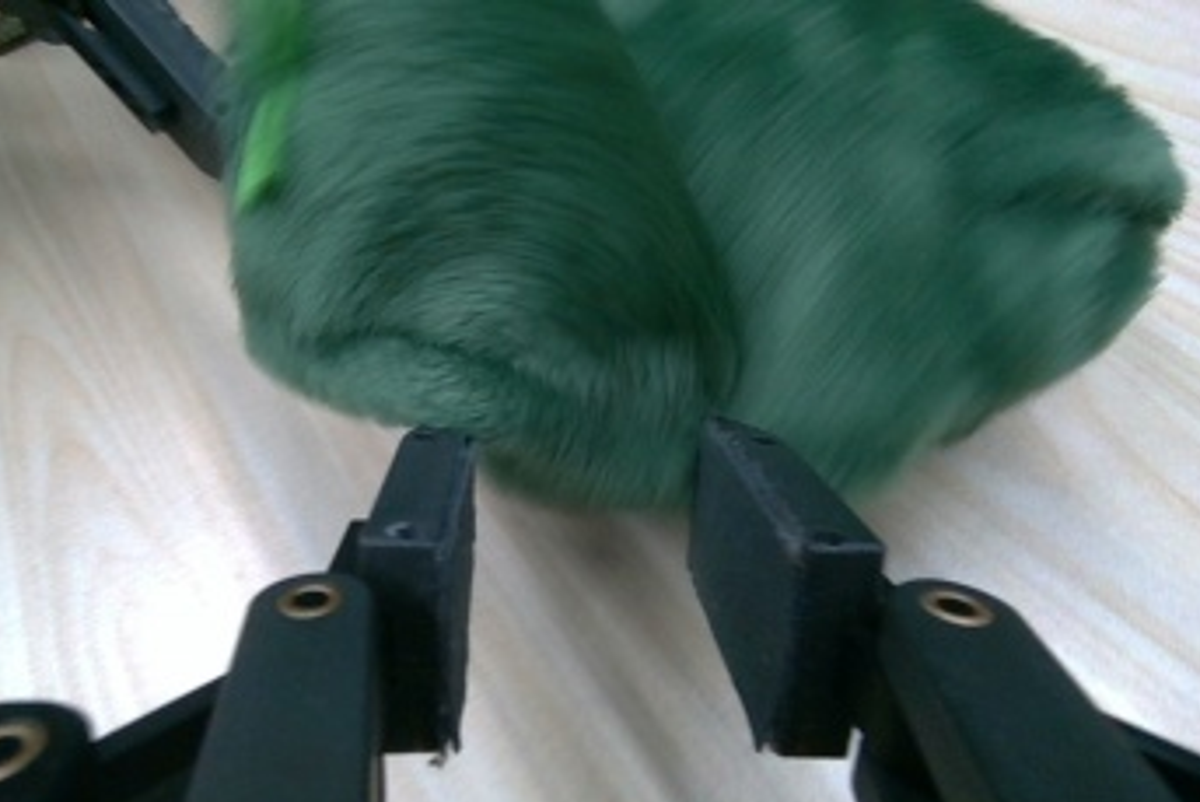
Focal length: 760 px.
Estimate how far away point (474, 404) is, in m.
0.101
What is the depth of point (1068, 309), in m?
0.123
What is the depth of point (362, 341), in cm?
11.0
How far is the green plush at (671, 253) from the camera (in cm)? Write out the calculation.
Real size ≈ 15.1 cm
Edge pixels: (236, 253), (1152, 253)
Size in pixels = 1152 − 236 = 916 px
Distance from the camera = focal length × real size ÷ size in pixels = 760 × 15.1 ÷ 916 = 12.5 cm
